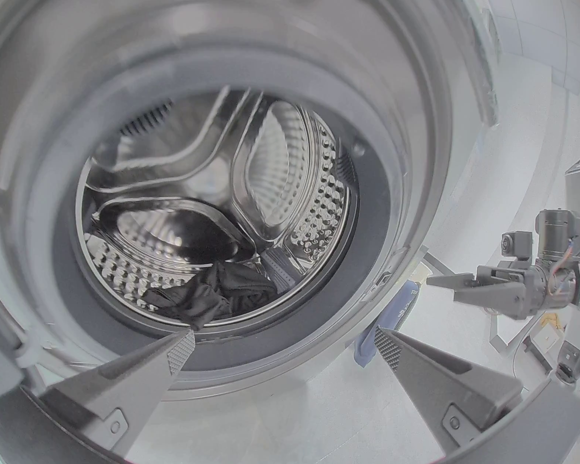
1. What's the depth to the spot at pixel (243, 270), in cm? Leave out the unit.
37.9
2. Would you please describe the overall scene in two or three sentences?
The camera looks through the round opening of a front-loading washing machine into its shiny metal drum, where some dark fabric lies at the bottom. Two dark gripper fingers reach in from the lower edge of the view. On the right, another robotic gripper and a blue object can be seen against a pale surface.
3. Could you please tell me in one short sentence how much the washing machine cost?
I'm sorry, but the photo can't tell me its price.
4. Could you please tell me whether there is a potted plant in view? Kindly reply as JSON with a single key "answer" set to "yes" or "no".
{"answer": "no"}
